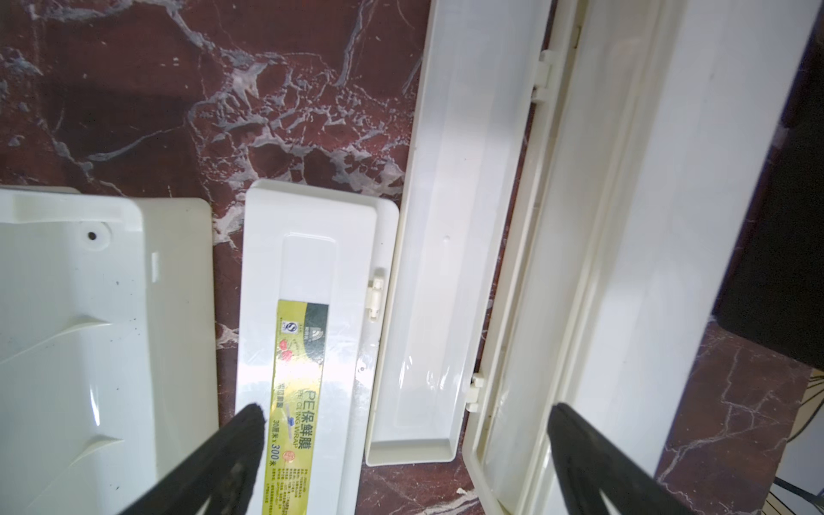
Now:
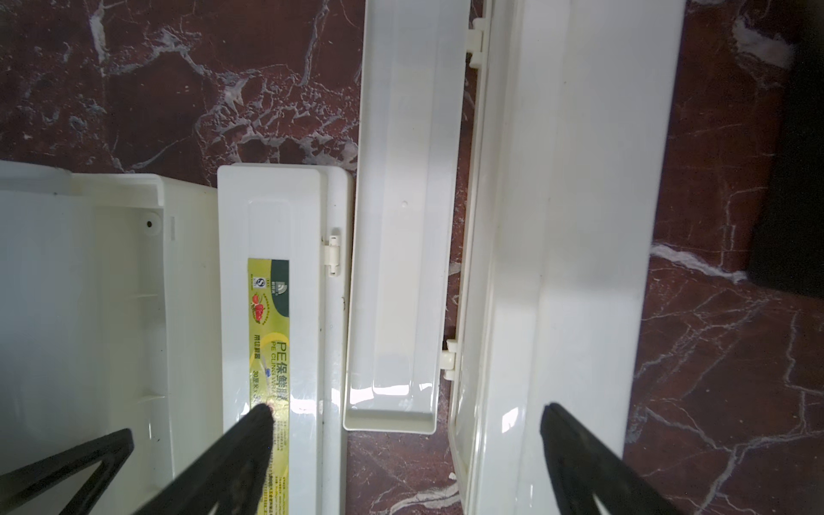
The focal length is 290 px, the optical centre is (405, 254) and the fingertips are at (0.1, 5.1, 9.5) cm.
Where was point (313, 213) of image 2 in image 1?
[363, 256]
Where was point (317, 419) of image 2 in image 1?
[342, 463]
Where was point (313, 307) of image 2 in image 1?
[352, 355]
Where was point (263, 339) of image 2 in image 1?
[288, 387]
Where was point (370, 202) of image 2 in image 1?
[412, 235]
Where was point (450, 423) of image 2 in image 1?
[468, 449]
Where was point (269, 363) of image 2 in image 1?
[294, 412]
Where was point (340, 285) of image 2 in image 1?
[378, 329]
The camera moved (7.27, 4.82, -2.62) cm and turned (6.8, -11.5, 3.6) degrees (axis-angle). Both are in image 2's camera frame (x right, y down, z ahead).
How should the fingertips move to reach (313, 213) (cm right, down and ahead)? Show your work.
In image 1: (363, 256)
Lens distortion: small
Corrected for the turn = (363, 256) rotated by (-6.8, 11.5, -3.6) degrees = (423, 291)
Parallax in x = 423 - 313 = 110 px
Pixels from centre = 423 - 405 = 18 px
Depth = (focal length × move right - pixels from centre × move ahead) / parallax = (290 × 7.27 - 18 × (-2.62)) / 110 = (2108.3 - (-47.16)) / 110 = 2155.46 / 110 = 19.6 cm
Right of the camera ≈ -6.2 cm
Down from the camera ≈ -2.5 cm
Offset = (right, down, depth) - fingertips = (-6.2, -2.5, 19.6) - (0.1, 5.1, 9.5) = (-6.3, -7.6, 10.1) cm
Would the fingertips close on that exact spot? no
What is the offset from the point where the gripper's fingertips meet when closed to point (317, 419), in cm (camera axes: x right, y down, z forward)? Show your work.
In image 1: (342, 463)
Lens distortion: small
Corrected for the turn = (342, 463) rotated by (-6.8, 11.5, -3.6) degrees = (413, 518)
Parallax in y = 518 - 419 = 99 px
Pixels from centre = 518 - 254 = 264 px
Depth = (focal length × move down - pixels from centre × move ahead) / parallax = (290 × 4.82 - 264 × (-2.62)) / 99 = (1397.8 - (-691.68)) / 99 = 2089.48 / 99 = 21.1 cm
Right of the camera ≈ -6.4 cm
Down from the camera ≈ 11.3 cm
Offset = (right, down, depth) - fingertips = (-6.4, 11.3, 21.1) - (0.1, 5.1, 9.5) = (-6.5, 6.2, 11.6) cm
Would the fingertips close on that exact spot? no
